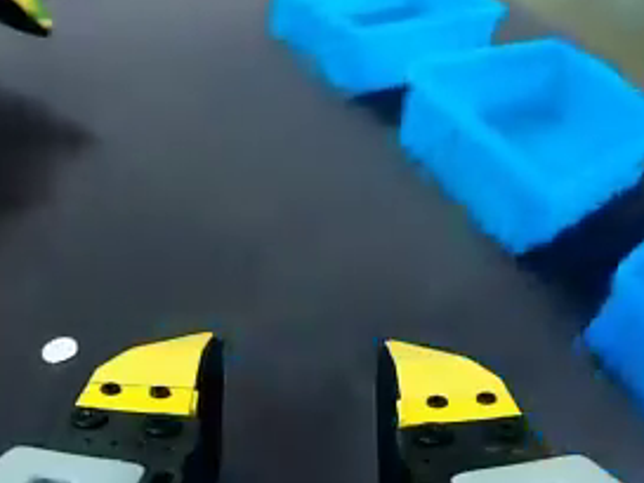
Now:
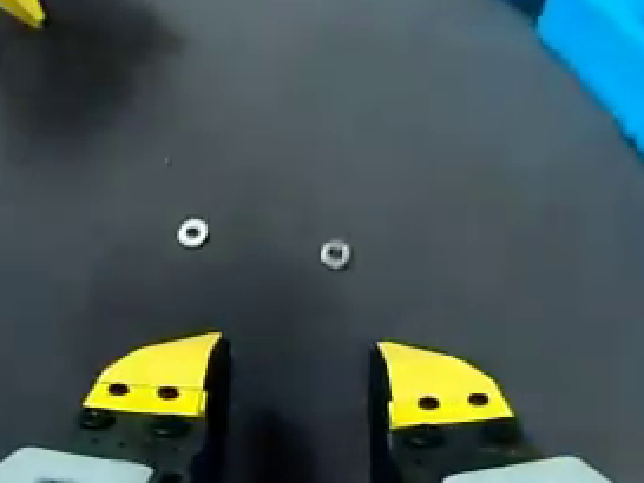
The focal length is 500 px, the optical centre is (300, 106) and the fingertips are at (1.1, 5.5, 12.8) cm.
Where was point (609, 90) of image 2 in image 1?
[468, 192]
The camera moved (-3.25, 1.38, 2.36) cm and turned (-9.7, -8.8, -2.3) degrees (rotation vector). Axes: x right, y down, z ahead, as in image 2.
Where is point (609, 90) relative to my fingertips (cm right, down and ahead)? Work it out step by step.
Match in image 1: (468, 192)
Lens distortion: too large to triangulate
Estimated depth ~ 22.2 cm
Right of the camera ~ 15.9 cm
Down from the camera ~ -0.8 cm
From the fingertips = (right, down, depth) - fingertips = (15.9, -0.8, 22.2) - (1.1, 5.5, 12.8) = (14.8, -6.3, 9.4) cm
Between the fingers? no
